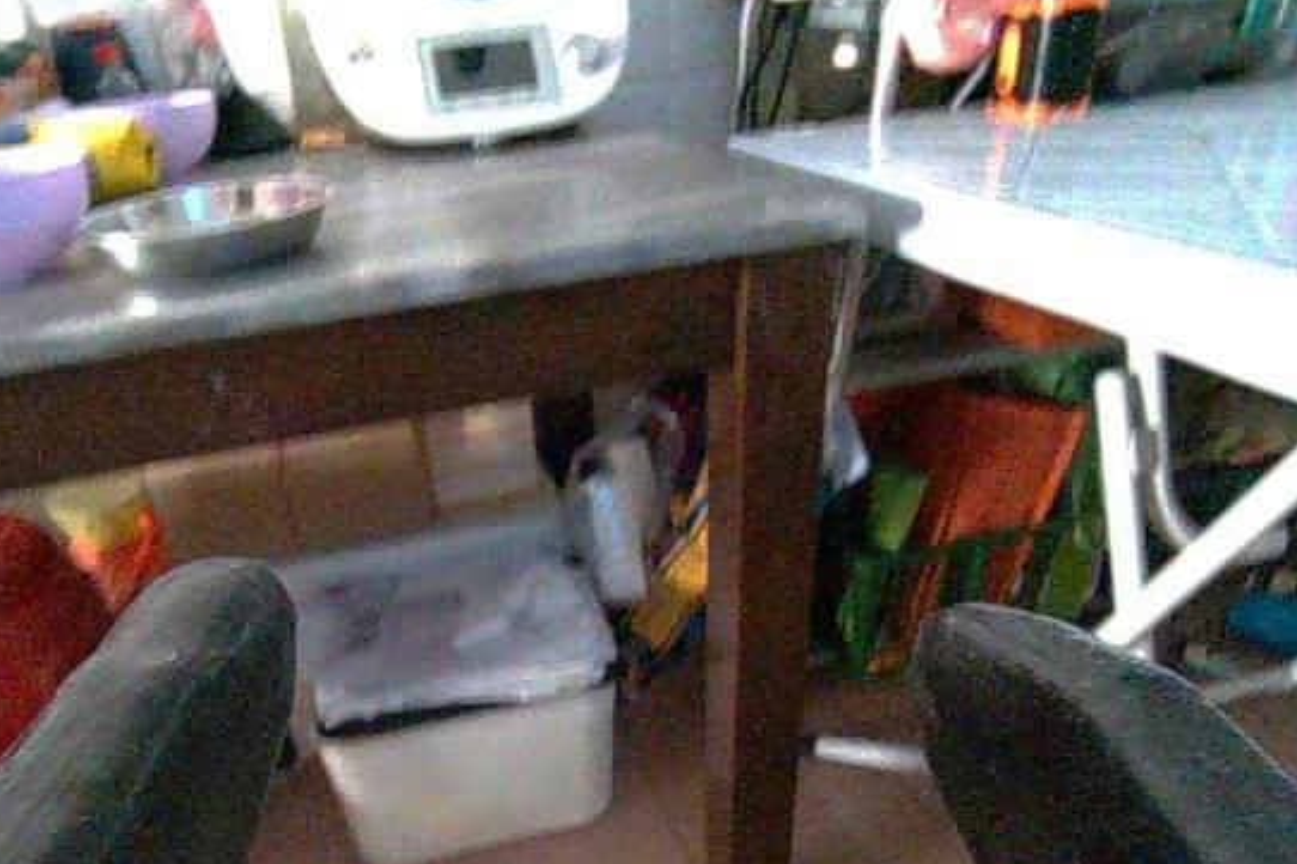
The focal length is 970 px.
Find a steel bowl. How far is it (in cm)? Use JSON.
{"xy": [209, 228], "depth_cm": 53.9}
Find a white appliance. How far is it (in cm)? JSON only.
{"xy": [431, 68], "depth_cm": 84.6}
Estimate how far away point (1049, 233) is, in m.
0.52
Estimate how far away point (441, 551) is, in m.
1.09
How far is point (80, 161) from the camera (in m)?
0.56
